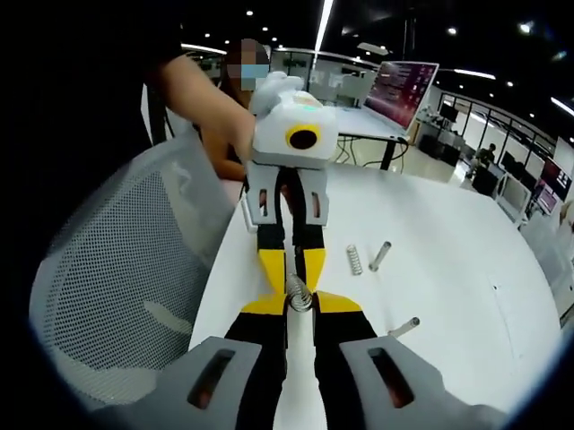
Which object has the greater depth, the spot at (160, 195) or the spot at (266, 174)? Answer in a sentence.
Of the spot at (160, 195) and the spot at (266, 174), the one with the larger depth is the spot at (160, 195).
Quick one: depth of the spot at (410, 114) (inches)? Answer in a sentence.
The z-distance from the camera to the spot at (410, 114) is 15.3 inches.
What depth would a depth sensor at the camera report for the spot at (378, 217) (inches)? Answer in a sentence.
From the lens, the spot at (378, 217) is about 15.3 inches away.
